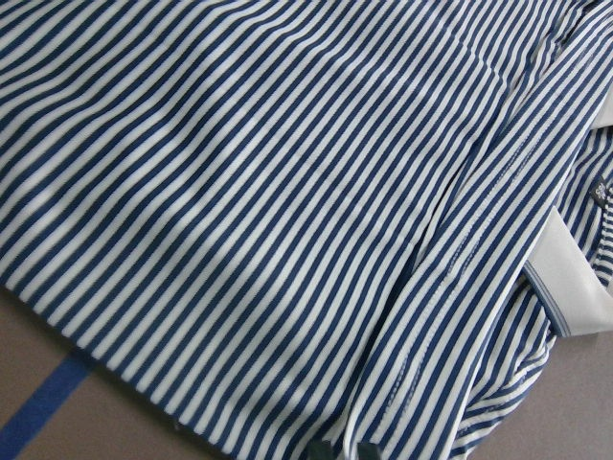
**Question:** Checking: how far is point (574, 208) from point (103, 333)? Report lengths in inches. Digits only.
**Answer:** 9.9

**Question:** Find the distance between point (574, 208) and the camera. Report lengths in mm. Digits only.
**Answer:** 255

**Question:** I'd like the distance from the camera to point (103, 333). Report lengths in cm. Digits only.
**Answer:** 16.2

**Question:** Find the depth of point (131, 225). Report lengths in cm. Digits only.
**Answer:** 17.3

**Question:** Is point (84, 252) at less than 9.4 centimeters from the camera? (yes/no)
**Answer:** no

